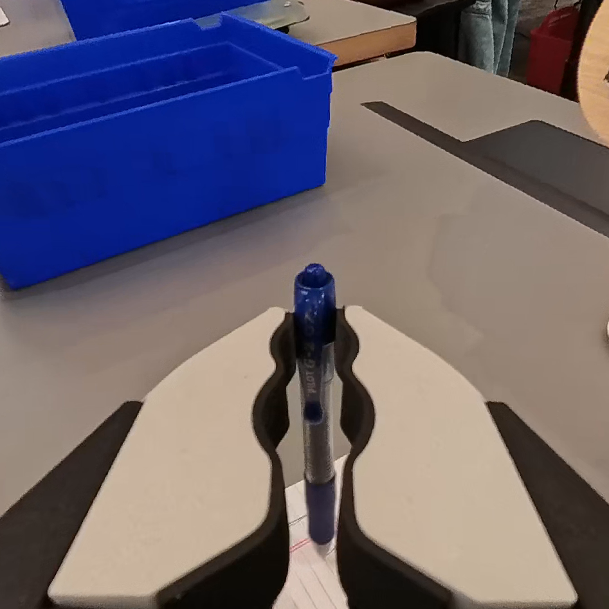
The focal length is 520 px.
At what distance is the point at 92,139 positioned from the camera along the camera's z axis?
344mm

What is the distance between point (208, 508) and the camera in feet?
0.236

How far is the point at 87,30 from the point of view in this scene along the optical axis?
735 mm

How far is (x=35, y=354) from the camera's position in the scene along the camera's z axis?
1.075ft

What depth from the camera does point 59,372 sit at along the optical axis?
31.3cm

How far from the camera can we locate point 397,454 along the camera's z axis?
0.266ft

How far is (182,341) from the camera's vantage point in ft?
1.070

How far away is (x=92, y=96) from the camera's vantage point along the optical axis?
1.705 feet

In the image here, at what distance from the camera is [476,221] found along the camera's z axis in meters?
0.405
